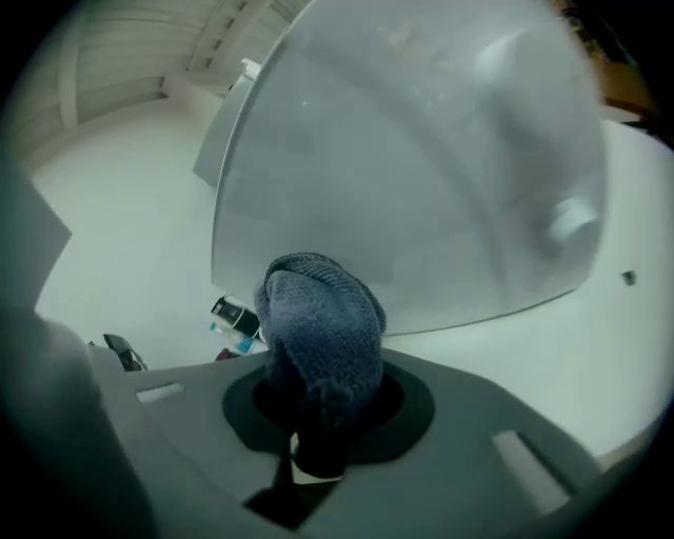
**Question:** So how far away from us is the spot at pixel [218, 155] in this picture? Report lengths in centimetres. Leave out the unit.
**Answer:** 50.6

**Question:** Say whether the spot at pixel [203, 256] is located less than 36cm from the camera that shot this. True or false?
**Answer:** False.

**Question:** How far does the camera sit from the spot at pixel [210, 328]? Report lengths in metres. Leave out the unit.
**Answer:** 0.467

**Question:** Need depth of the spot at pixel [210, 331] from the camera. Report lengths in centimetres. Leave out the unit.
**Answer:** 49.0

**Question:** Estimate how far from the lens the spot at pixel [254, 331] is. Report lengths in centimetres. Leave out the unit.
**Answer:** 53.4

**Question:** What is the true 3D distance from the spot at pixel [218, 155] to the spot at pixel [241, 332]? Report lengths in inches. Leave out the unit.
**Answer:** 29.1

